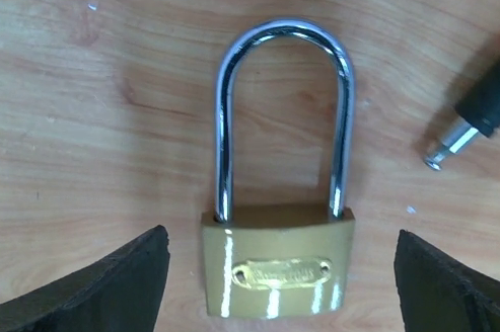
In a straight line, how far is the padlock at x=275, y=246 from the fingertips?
1.5 cm
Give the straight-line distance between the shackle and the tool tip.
6.9 cm
